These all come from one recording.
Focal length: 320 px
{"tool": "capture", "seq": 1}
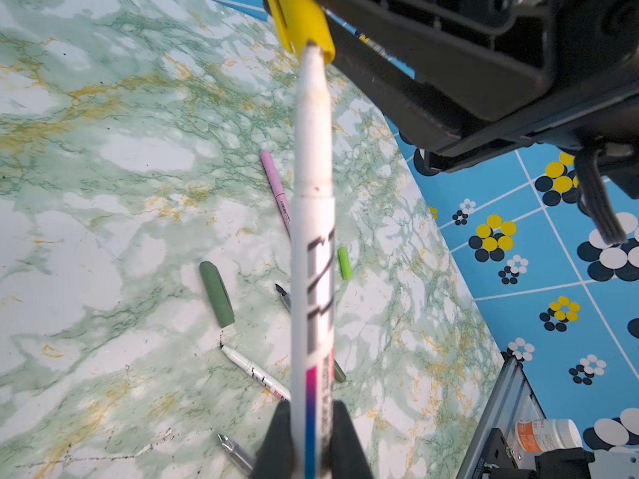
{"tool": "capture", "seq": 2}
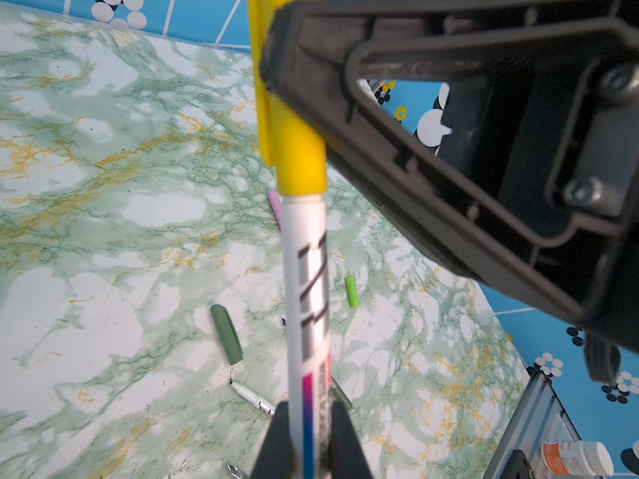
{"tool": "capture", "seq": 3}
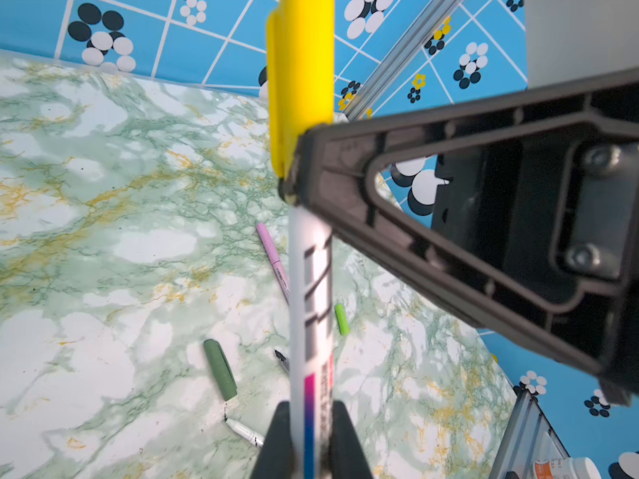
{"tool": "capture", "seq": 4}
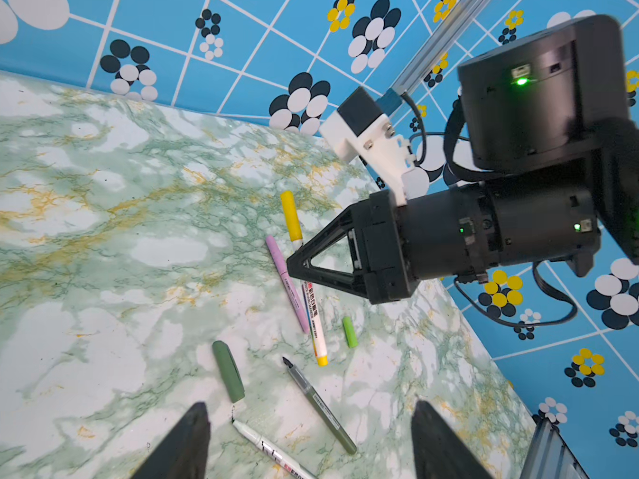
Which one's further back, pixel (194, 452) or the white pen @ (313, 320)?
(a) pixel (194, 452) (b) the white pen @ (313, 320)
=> b
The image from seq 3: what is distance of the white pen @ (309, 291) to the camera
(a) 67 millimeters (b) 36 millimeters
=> a
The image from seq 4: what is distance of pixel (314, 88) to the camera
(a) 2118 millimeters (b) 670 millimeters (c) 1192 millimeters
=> b
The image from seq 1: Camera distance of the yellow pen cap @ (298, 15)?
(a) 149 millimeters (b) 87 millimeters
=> b
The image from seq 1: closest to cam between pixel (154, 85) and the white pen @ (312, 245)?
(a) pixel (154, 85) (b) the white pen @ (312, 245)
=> b
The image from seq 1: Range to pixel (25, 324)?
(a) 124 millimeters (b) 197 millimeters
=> b
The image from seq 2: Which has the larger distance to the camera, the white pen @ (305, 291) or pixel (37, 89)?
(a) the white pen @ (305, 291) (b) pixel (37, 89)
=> b
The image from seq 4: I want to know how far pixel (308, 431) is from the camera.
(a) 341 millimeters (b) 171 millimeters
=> a
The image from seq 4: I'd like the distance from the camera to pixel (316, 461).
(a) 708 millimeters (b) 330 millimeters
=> b
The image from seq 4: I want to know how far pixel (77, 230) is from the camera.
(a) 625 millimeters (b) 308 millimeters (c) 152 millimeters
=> b
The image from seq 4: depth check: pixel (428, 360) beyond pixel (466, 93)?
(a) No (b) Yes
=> b
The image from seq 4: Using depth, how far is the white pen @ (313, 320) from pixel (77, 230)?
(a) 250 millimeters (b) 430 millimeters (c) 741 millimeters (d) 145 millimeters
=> a
